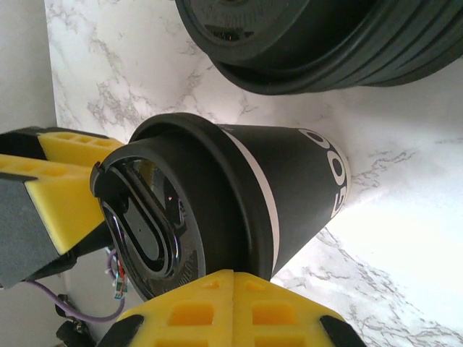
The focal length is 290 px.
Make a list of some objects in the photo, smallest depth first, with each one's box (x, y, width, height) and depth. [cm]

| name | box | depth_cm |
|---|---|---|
| stacked black cup lids | [176, 0, 287, 95] | 6.9 |
| black coffee cup | [91, 113, 259, 186] | 8.9 |

